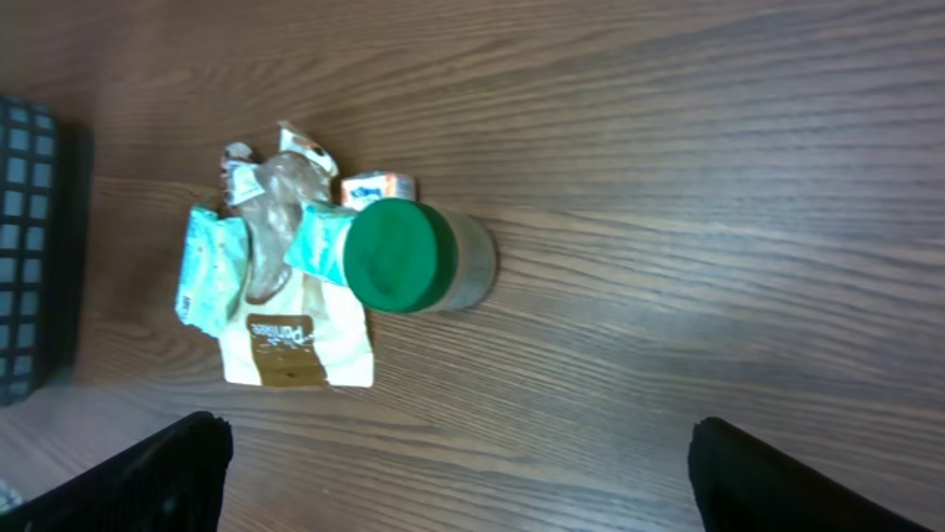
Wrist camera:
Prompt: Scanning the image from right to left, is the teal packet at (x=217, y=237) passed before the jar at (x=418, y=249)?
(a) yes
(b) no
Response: (b)

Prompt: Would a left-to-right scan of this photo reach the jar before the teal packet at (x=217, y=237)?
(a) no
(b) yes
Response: (a)

